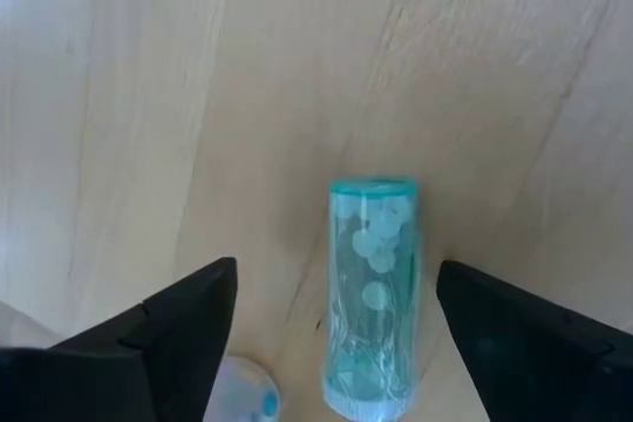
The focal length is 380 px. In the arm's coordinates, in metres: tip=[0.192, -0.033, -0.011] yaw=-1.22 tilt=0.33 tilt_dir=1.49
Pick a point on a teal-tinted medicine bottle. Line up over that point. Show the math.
Teal-tinted medicine bottle: at (373, 298)
Spot straight below the gripper: (340, 280)
Error right in the image ≈ 0.011 m
Error up in the image ≈ 0.001 m
Image right, in the arm's axes = (cos(yaw), sin(yaw)) = (cos(-1.22), sin(-1.22)) = (0.344, -0.939)
Image up, in the arm's axes = (-sin(yaw), cos(yaw)) = (0.939, 0.344)
Move = error right * image right + error up * image up = 0.011 * (0.344, -0.939) + 0.001 * (0.939, 0.344) = (0.005, -0.010) m
New position = tip + move = (0.192, -0.033) + (0.005, -0.010) = (0.197, -0.043) m
Distance to move = sqrt(0.005^2 + (-0.010)^2) = 0.011 m
Lined up before the move (within 0.02 m)? 0.011 < 0.02, so yes
